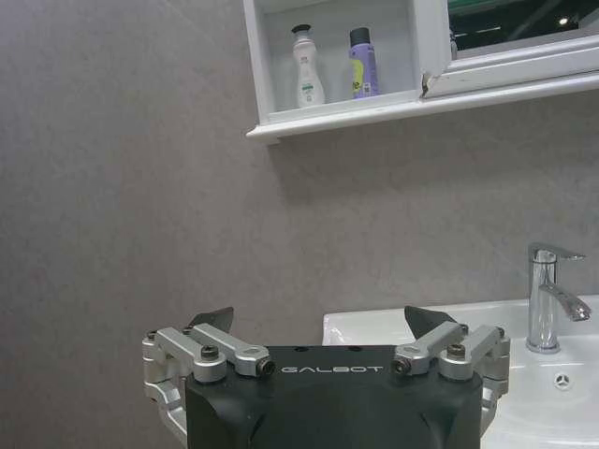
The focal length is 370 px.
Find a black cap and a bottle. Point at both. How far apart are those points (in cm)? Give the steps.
Black cap: pixel (360, 35), depth ≈ 62.7 cm
Bottle: pixel (311, 93), depth ≈ 64.8 cm
Gap in the image plane ≈ 12.5 cm
Depth gap = 64.8 - 62.7 = 2.1 cm
Straight-line distance = √(gap in the image plane² + depth gap²) = √(12.5² + 2.1²) = 12.7 cm
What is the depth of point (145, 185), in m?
0.810
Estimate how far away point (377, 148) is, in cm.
71.2
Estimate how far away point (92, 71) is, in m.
0.794
